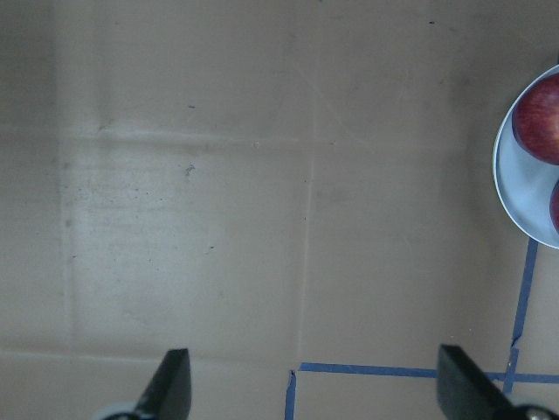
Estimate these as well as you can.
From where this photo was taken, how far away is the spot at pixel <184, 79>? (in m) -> 0.39
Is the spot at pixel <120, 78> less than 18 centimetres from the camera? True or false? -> false
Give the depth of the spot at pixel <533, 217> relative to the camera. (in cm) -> 40
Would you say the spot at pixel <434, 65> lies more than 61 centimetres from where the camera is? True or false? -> false
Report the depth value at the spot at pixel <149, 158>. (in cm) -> 40
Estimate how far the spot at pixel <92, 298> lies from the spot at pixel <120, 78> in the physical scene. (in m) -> 0.23
